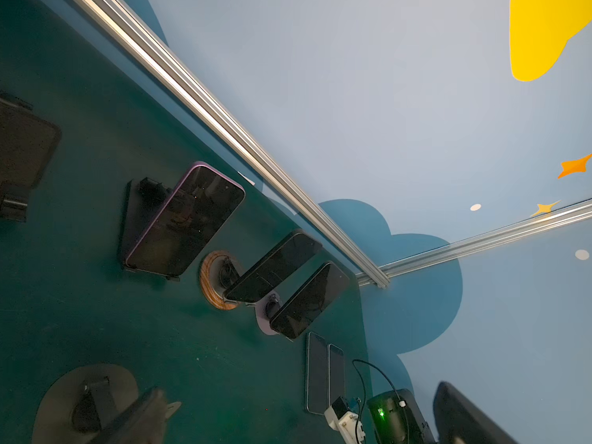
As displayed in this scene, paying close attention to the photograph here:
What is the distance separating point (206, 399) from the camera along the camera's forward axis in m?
0.34

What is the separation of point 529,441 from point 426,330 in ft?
0.99

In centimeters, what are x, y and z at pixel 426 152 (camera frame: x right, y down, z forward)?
(27.1, -13.0, 55.7)

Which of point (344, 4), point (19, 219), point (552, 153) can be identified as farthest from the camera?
point (552, 153)

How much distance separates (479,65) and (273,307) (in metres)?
0.51

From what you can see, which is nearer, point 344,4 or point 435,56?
point 344,4

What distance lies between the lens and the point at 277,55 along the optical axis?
0.41 metres

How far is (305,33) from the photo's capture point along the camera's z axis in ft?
1.29

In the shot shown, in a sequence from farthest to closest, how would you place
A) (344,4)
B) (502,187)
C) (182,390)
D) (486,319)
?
1. (486,319)
2. (502,187)
3. (344,4)
4. (182,390)

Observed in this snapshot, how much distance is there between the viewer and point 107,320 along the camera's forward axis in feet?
0.92

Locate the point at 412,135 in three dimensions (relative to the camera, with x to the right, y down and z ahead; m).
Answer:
(0.226, -0.154, 0.523)

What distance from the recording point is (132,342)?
293 millimetres

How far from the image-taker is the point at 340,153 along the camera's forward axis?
555mm

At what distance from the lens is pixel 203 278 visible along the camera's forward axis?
1.288 ft

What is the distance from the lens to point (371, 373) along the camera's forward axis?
78.6 cm

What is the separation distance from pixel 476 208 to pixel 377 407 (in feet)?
1.85

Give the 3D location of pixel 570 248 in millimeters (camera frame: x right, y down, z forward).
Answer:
(727, 66, 685)

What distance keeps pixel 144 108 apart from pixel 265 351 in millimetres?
416

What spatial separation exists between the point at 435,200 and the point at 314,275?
0.44 m

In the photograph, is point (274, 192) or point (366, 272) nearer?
point (274, 192)

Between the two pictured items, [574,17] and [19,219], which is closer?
[19,219]

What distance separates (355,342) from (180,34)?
75.4cm

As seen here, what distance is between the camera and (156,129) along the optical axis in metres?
0.43
